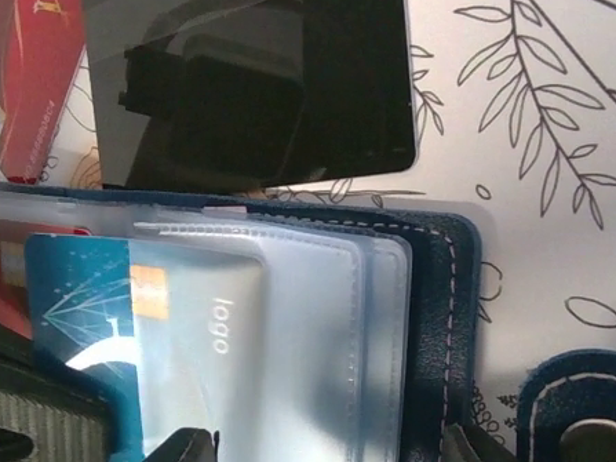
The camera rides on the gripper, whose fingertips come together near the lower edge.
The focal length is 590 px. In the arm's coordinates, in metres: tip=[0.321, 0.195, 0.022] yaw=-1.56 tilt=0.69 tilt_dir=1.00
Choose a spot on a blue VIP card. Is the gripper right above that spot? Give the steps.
Blue VIP card: pixel (75, 265)
Going straight down, the gripper lands at: (363, 442)
Gap right in the image ≈ -0.060 m
Gap up in the image ≈ 0.030 m
Image right, in the arm's axes = (cos(yaw), sin(yaw)) = (cos(-1.56), sin(-1.56)) = (0.011, -1.000)
Image up, in the arm's axes = (-sin(yaw), cos(yaw)) = (1.000, 0.011)
Move = gap right × image right + gap up × image up = -0.060 × (0.011, -1.000) + 0.030 × (1.000, 0.011) = (0.029, 0.060) m
Goal = tip + move = (0.321, 0.195) + (0.029, 0.060) = (0.350, 0.255) m
Length of the move = √(0.029² + 0.060²) = 0.067 m
Lined up (within 0.02 m)? 0.067 ≥ 0.02, so no
